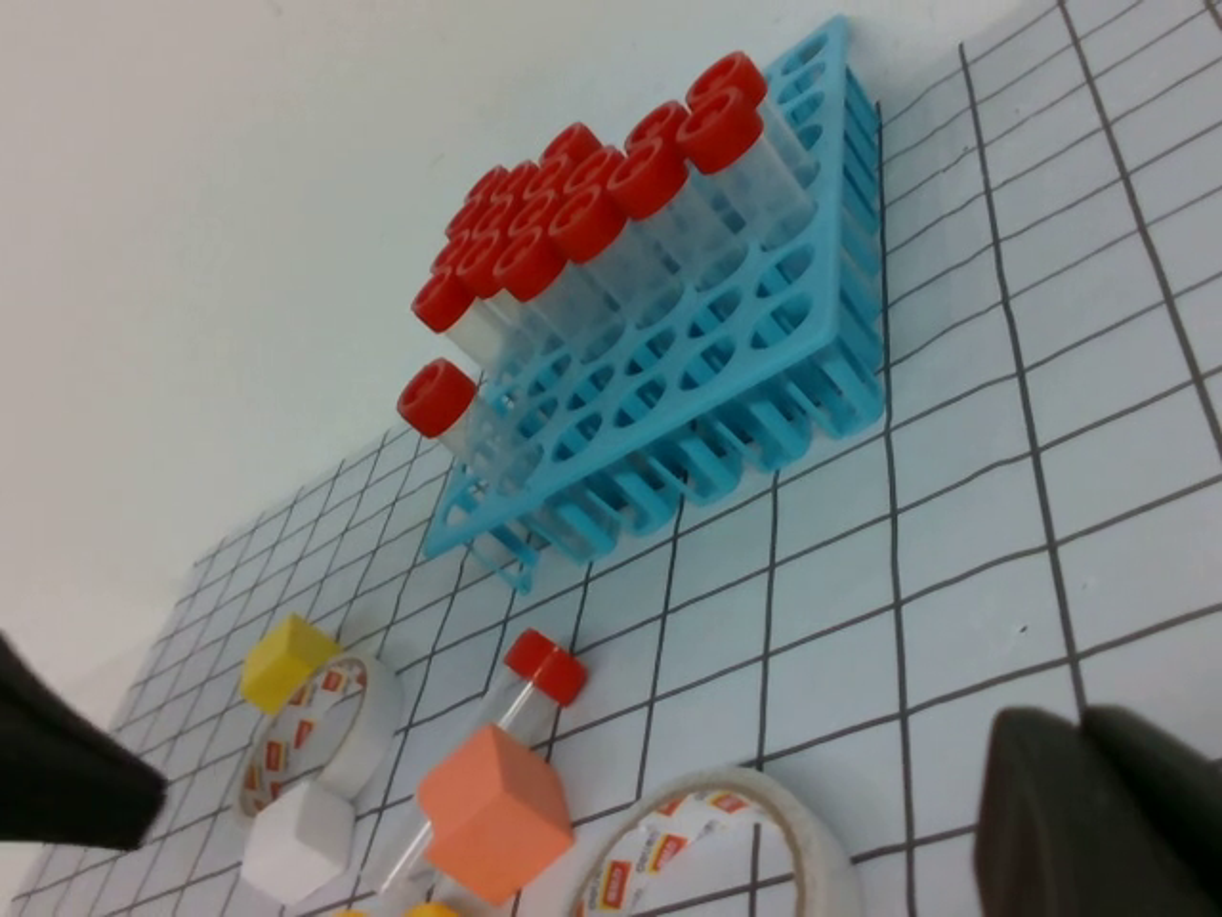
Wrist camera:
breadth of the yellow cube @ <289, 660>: 47mm.
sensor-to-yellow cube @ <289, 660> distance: 555mm.
